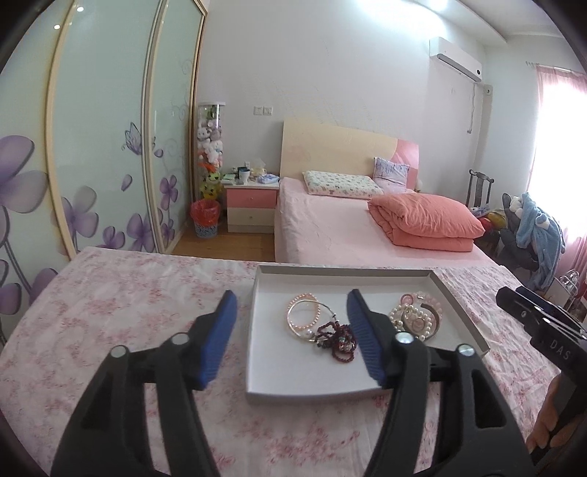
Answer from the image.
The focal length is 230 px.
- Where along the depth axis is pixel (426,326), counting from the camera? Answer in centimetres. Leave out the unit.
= 26.8
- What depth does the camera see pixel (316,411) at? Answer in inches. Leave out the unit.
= 7.1
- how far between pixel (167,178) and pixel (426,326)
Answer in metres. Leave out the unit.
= 1.792
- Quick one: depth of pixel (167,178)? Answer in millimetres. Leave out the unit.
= 1497
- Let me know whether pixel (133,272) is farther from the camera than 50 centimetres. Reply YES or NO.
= NO.
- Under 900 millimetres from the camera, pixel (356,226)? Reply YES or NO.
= NO.
